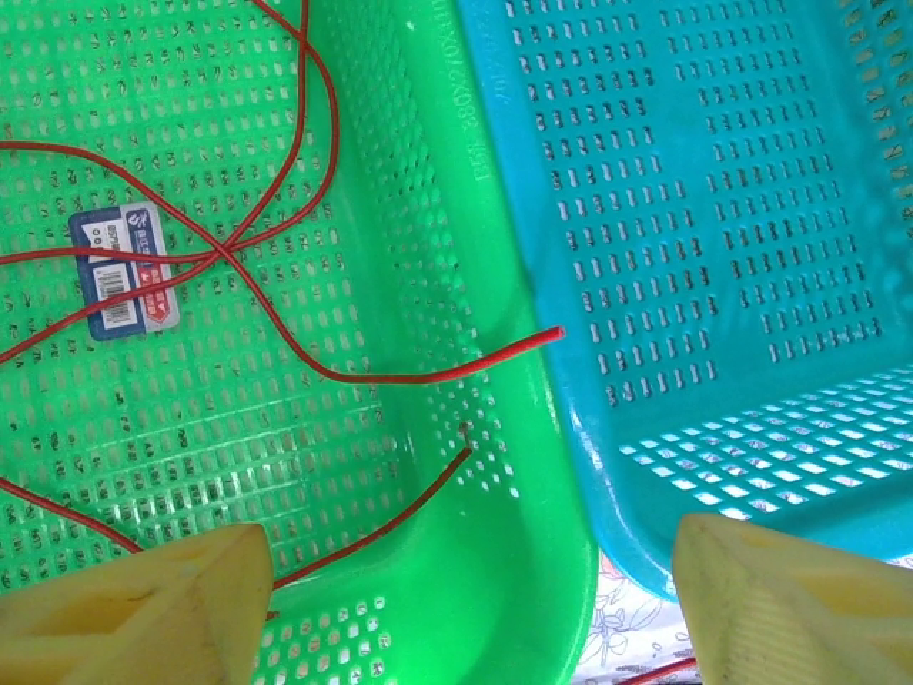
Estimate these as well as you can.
If the photo were rotated a quarter turn clockwise, would the blue basket at (705, 156) end up nearer the top or bottom? Bottom.
Cutting the print down the middle and keeping only the left piece, would you still have most of the small tag at (131, 227)? Yes.
